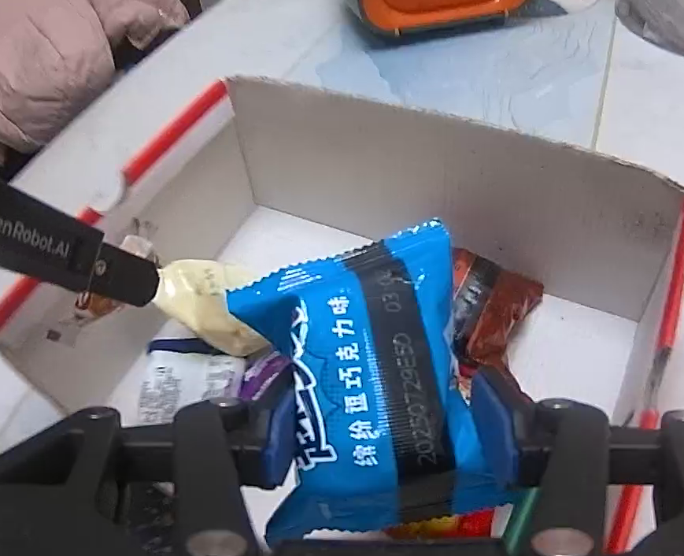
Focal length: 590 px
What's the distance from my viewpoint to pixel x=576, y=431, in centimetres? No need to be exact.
9
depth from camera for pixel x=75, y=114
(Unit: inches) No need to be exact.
36
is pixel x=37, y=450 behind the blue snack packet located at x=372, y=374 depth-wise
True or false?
false
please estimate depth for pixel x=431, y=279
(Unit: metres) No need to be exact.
0.14
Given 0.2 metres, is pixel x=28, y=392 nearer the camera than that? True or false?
false
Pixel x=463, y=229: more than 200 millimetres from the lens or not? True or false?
true
